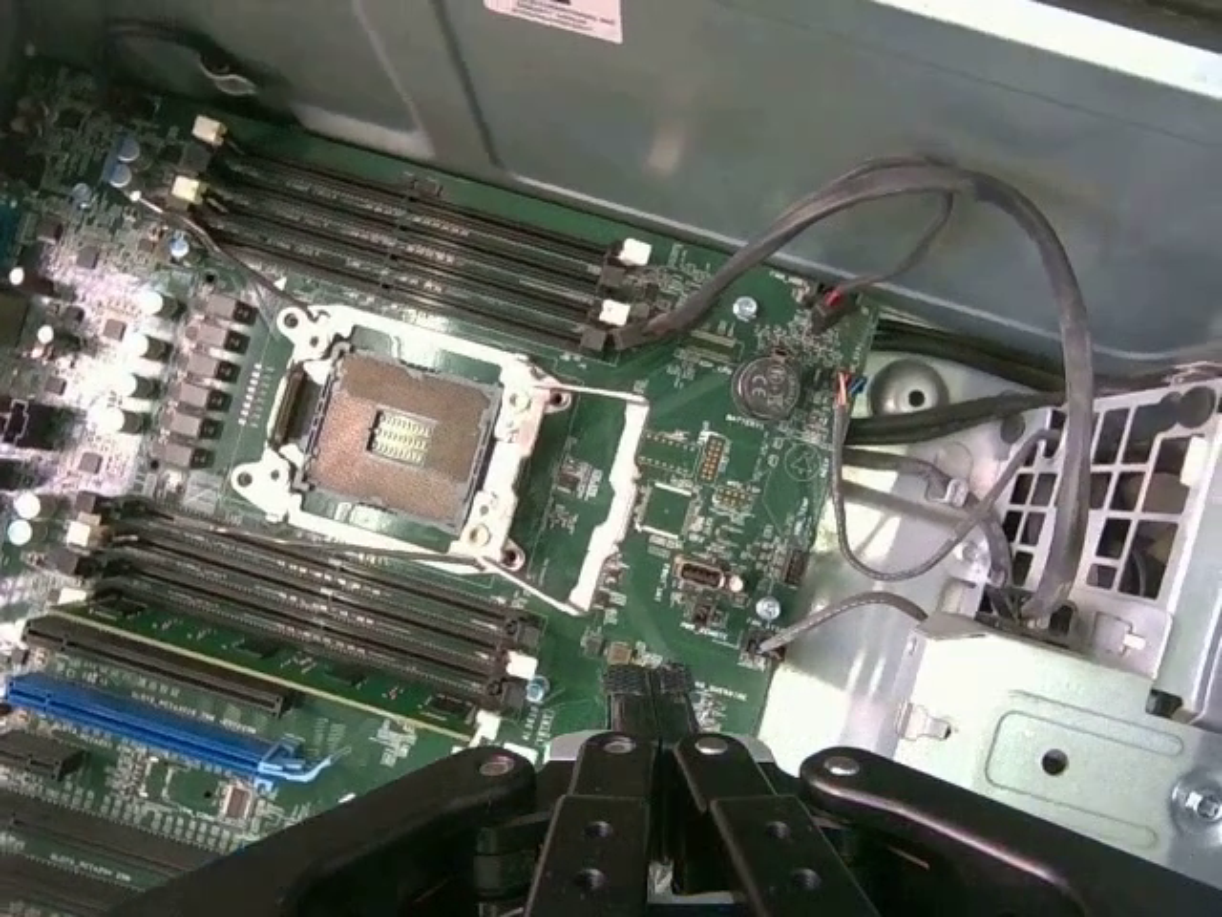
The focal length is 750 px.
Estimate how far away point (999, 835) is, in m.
0.085
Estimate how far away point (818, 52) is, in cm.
13.9
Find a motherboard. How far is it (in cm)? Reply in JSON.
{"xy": [350, 495], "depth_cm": 25.2}
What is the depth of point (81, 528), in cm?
23.5
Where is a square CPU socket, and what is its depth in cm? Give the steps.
Position in the image: (405, 430)
Endpoints: (322, 417), (482, 461)
Size in the image = √((482 − 322)² + (461 − 417)²) = 166 px
Physical size ≈ 5.6 cm
Distance = focal length × physical size / size in the image = 750 × 5.6 / 166 = 25.3 cm
